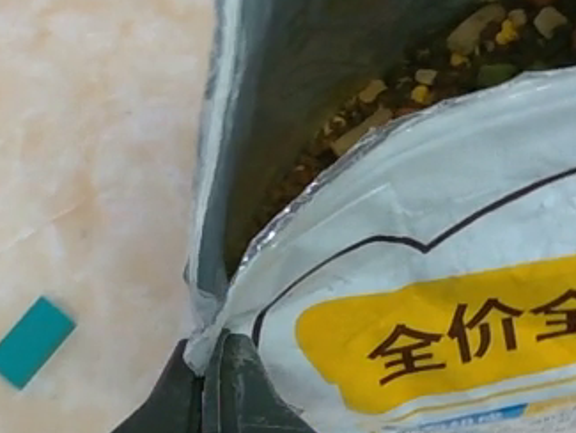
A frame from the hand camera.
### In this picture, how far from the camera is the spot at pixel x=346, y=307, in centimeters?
14.2cm.

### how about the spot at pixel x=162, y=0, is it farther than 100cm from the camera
Nope.

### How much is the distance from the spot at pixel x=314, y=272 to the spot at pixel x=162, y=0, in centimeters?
44.0cm.

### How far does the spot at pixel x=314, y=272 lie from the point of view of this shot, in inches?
5.3in.

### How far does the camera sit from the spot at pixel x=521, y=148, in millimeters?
129mm.

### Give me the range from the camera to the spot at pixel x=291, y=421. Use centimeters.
10.5cm.

